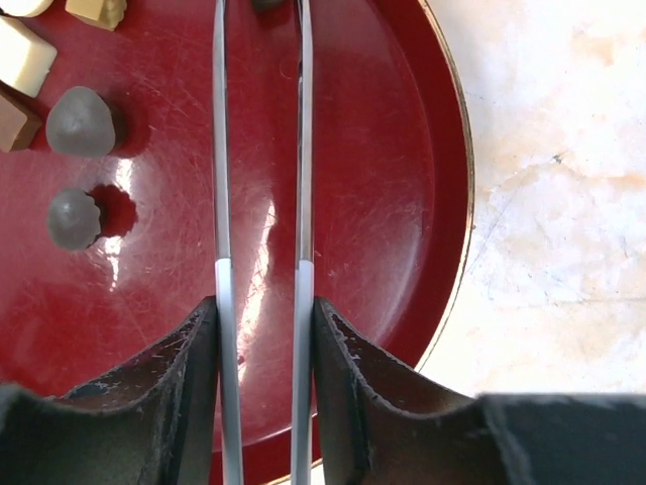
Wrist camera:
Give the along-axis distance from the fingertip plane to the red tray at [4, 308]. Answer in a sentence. Looking down the gripper's axis, the fingertips are behind the red tray by 4.9 cm.
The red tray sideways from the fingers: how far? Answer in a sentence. The lateral shift required before the jaws line up with the red tray is 15.0 cm left.
